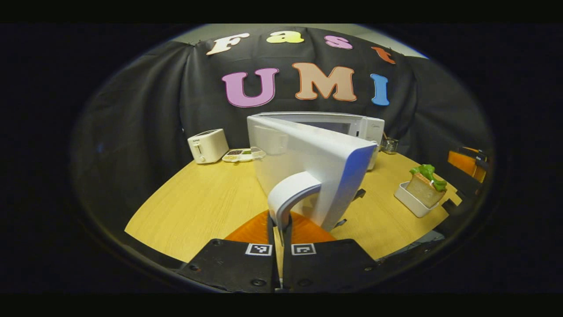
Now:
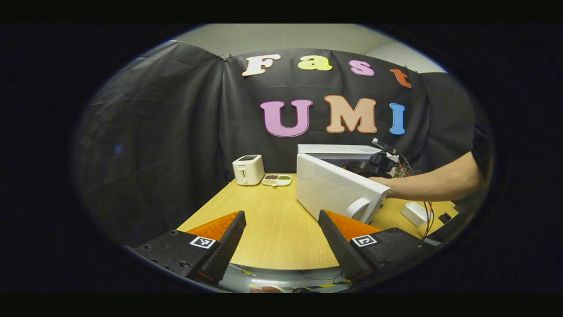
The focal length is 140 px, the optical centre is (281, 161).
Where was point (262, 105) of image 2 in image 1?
[224, 78]
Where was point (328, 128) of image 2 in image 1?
[297, 95]
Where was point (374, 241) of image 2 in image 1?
on the gripper
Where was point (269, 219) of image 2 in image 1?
[218, 201]
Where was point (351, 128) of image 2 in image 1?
[325, 95]
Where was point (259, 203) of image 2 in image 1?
[213, 182]
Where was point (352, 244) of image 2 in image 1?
on the gripper
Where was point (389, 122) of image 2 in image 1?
[370, 92]
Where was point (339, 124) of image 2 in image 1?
[310, 90]
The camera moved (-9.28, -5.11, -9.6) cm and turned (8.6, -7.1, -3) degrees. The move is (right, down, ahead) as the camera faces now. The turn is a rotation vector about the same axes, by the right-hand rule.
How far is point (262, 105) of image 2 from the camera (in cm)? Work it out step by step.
Same point in image 1: (224, 78)
Lens distortion: too large to triangulate
Depth ≈ 77.9 cm
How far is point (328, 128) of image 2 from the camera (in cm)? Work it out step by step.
Same point in image 1: (297, 95)
Lens distortion: too large to triangulate
Depth ≈ 78.5 cm
